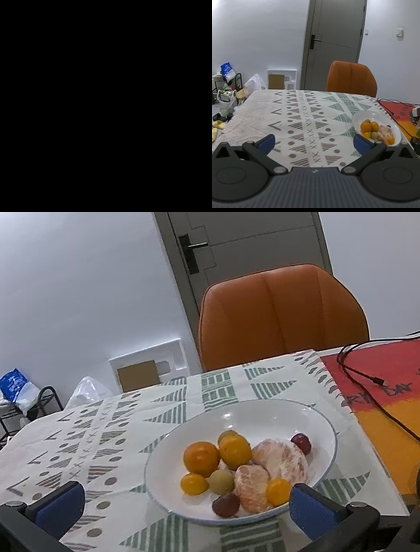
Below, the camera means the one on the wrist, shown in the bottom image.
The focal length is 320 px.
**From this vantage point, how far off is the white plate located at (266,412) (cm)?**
About 39.4 cm from the camera.

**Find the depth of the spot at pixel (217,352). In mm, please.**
Roughly 816 mm from the viewpoint.

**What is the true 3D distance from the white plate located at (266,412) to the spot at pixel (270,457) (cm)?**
Estimated: 8.3 cm.

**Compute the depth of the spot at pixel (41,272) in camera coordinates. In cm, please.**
Close to 169.5 cm.

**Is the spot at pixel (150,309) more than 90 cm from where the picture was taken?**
yes

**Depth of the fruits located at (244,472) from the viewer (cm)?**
The fruits located at (244,472) sits about 30.6 cm away.

